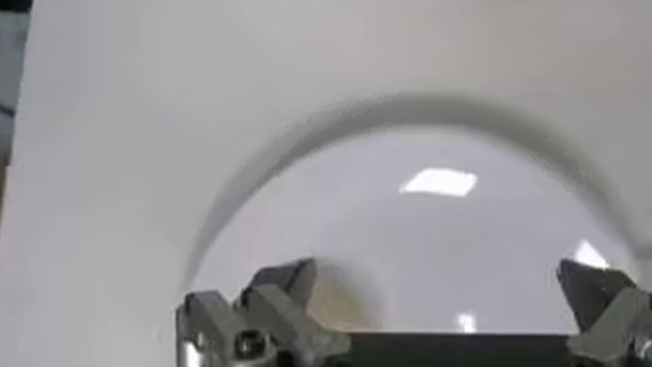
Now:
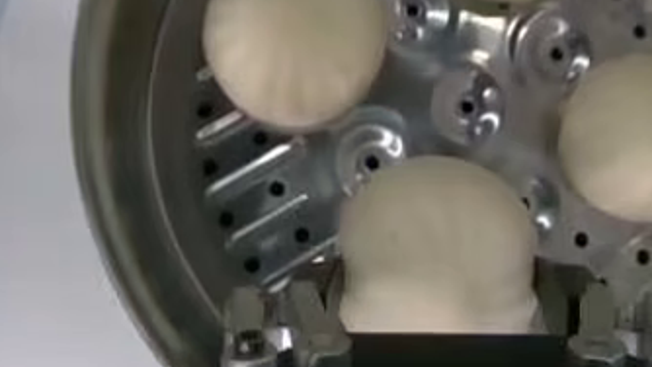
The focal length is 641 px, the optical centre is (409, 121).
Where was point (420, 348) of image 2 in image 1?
on the gripper
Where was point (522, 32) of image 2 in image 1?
out of view
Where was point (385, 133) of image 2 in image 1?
out of view
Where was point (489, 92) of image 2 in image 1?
out of view
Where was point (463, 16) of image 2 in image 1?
out of view
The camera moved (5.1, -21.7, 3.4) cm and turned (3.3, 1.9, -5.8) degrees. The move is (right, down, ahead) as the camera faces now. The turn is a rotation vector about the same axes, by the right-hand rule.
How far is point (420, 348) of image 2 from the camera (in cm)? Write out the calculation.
Match in image 1: it moves with the camera, so can't triangulate
Depth ≈ 15.6 cm
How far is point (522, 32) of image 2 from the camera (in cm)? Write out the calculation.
Match in image 1: out of view, so can't triangulate
Depth ≈ 29.6 cm
